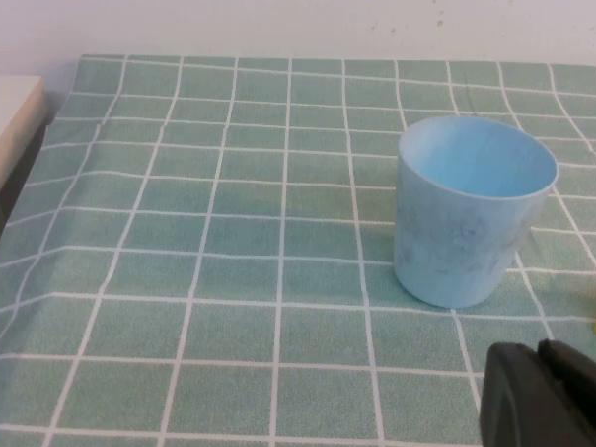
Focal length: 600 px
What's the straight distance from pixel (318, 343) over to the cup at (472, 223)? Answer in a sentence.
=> A string stretched from pixel (318, 343) to the cup at (472, 223) would measure 99 mm.
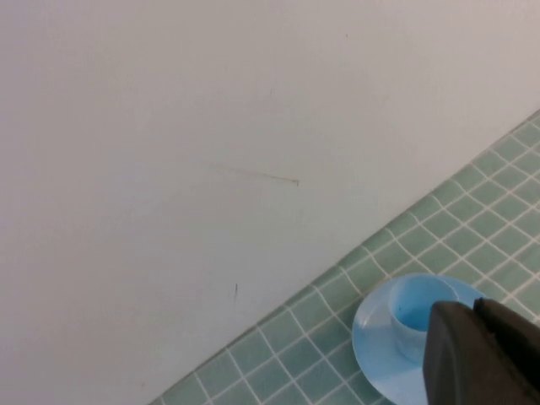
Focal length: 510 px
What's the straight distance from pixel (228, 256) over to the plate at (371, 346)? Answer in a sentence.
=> A string stretched from pixel (228, 256) to the plate at (371, 346) would measure 213 mm.
